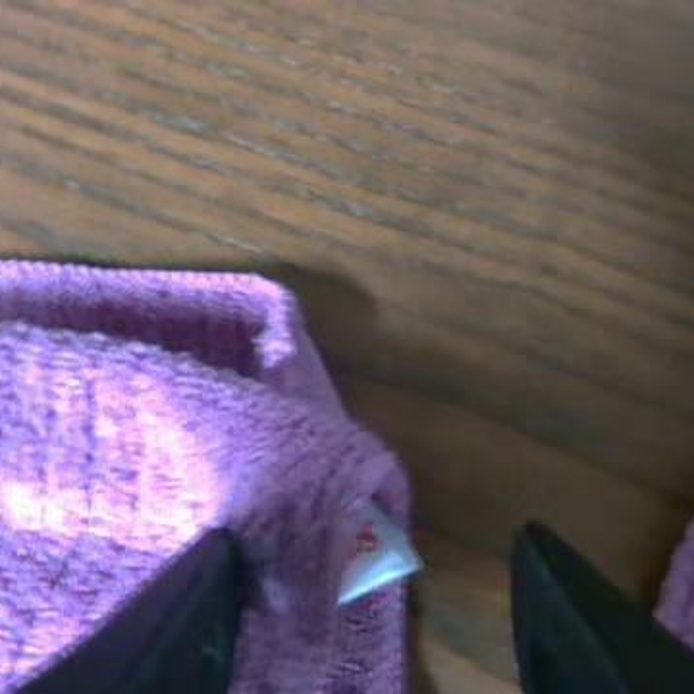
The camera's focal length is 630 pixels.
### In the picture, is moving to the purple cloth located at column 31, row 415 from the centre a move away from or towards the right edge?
away from

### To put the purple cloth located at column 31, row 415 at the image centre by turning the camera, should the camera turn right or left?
left

